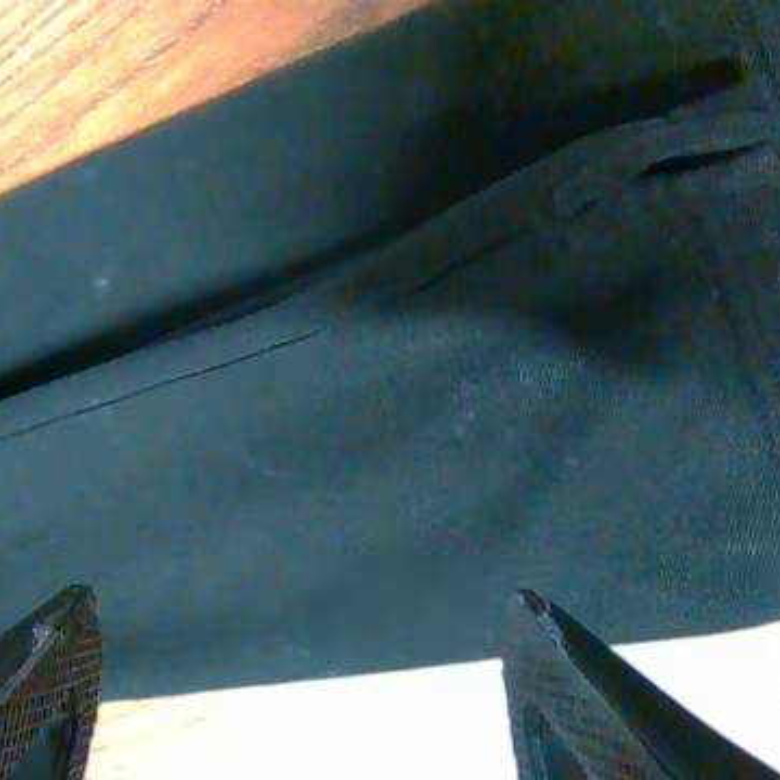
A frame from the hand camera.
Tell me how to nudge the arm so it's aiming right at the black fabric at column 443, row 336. right: 0.037 m, up: 0.005 m
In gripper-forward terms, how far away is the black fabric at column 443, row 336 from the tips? 0.106 m
